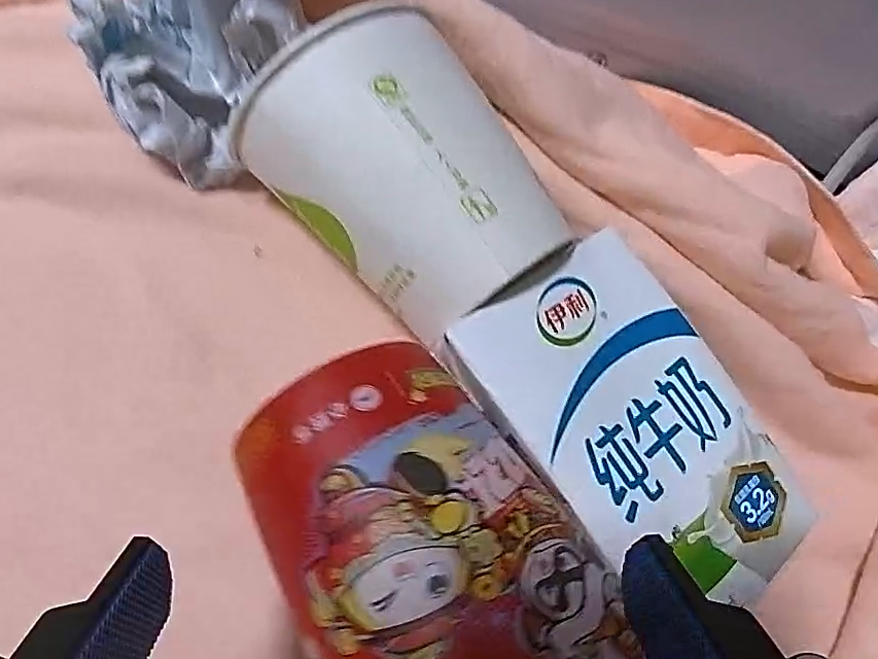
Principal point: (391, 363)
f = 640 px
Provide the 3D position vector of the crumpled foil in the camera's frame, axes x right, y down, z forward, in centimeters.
(-6.5, -9.6, 16.8)
